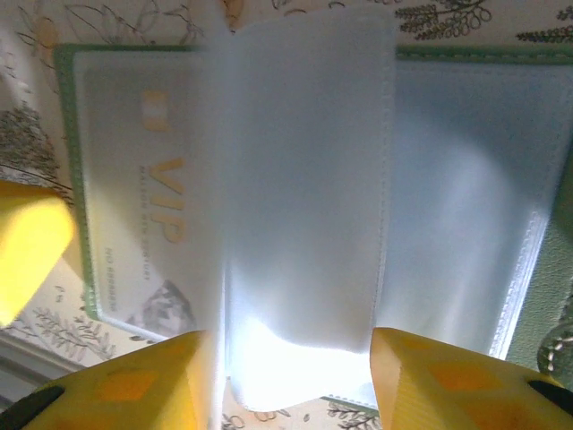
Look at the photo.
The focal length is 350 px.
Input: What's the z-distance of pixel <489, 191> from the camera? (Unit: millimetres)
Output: I'd estimate 85 mm.
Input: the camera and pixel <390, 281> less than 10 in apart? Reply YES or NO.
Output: YES
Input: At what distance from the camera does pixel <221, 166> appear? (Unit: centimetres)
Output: 10.4 cm.
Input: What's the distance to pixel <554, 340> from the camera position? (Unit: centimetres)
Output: Roughly 8.7 cm from the viewpoint.
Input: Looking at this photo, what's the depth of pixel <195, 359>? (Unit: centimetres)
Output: Around 7.7 cm.
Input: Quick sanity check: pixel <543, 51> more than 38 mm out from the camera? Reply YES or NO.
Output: YES
